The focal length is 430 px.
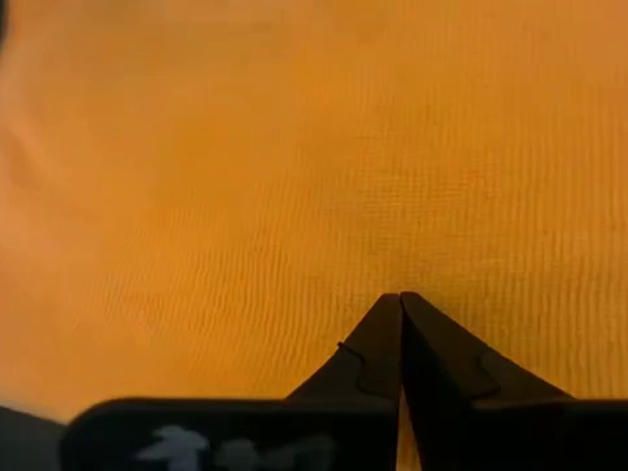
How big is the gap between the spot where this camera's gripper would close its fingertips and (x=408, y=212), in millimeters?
27

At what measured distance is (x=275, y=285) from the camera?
126 millimetres

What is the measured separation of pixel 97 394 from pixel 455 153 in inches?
5.12

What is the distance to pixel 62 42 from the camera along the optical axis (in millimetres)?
187

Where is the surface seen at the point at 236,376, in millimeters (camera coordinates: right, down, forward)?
(-22, 40, 123)

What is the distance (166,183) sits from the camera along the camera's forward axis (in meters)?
0.150

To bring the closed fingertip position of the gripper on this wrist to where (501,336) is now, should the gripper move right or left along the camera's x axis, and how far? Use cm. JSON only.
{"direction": "right", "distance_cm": 2.4}

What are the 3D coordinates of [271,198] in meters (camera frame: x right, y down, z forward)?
(-0.013, -0.012, 0.134)

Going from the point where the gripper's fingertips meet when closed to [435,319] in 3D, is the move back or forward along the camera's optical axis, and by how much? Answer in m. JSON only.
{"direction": "back", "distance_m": 0.024}

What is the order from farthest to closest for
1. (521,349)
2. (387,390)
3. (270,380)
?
(270,380) > (521,349) > (387,390)

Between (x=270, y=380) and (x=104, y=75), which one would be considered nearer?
(x=270, y=380)

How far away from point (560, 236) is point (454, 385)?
0.203ft

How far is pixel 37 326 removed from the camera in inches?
5.97

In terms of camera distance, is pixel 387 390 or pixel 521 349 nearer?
pixel 387 390

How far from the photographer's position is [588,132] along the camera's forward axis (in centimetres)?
10.3

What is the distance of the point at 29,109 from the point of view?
183 mm

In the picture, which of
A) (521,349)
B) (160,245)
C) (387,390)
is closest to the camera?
(387,390)

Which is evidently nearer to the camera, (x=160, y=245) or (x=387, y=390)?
(x=387, y=390)

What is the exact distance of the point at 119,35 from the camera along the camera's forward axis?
17.6 centimetres

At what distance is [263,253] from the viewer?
0.425 ft

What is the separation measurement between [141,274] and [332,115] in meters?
0.080

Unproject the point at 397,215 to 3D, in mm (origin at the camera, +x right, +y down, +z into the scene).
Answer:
(23, -6, 117)

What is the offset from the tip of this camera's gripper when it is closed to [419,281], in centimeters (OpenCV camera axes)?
(0.6, -0.7, 0.3)

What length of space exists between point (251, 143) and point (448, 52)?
67mm

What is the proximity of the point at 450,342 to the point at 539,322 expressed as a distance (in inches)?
1.56

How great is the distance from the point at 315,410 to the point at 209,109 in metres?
0.135

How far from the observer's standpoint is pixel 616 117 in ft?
0.334
